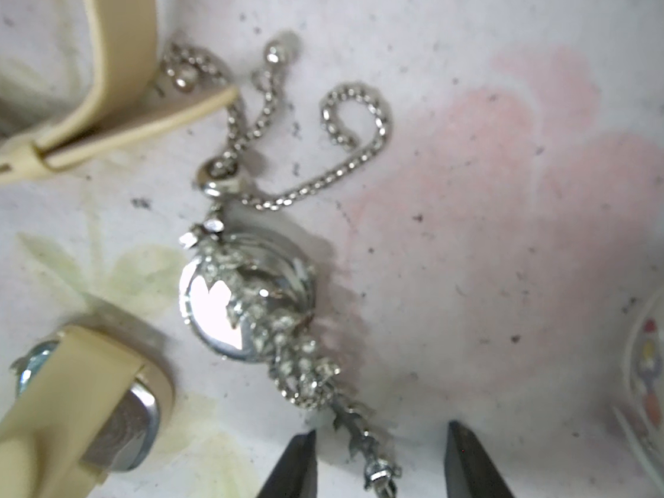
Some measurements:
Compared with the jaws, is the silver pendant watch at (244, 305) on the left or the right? To center on the silver pendant watch at (244, 305), the arm must translate left.
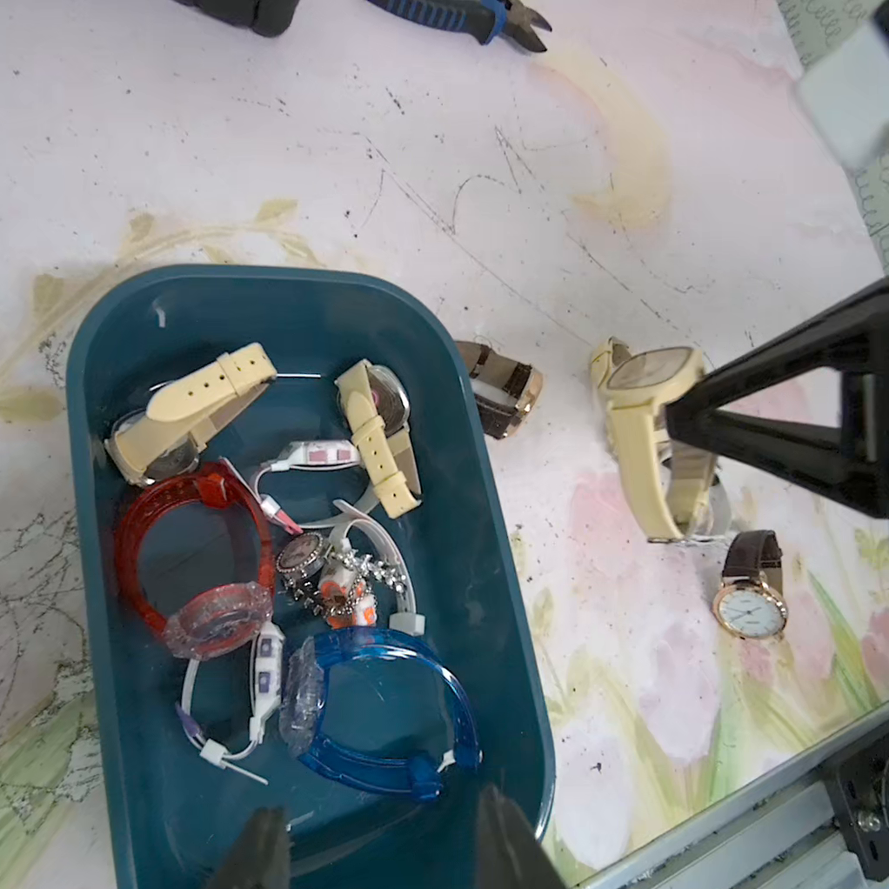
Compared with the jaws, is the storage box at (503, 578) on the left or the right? To center on the storage box at (503, 578), the arm must translate right.
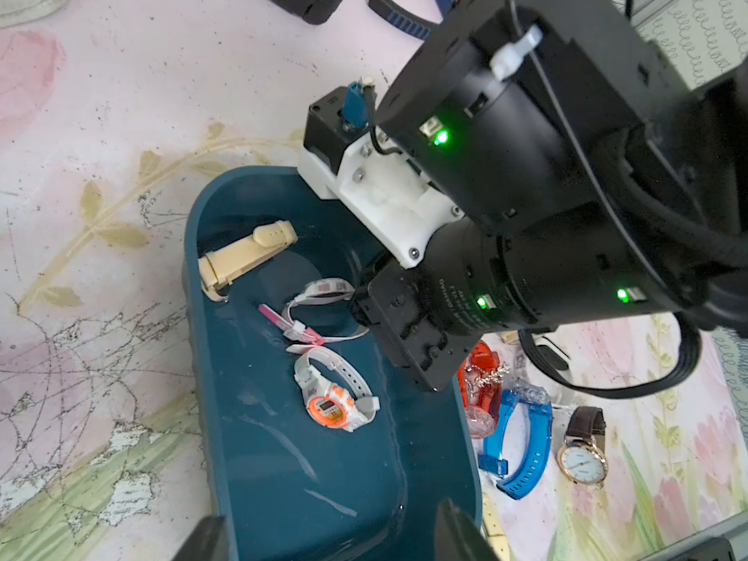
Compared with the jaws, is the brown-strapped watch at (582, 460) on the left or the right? To center on the brown-strapped watch at (582, 460), the arm must translate right.
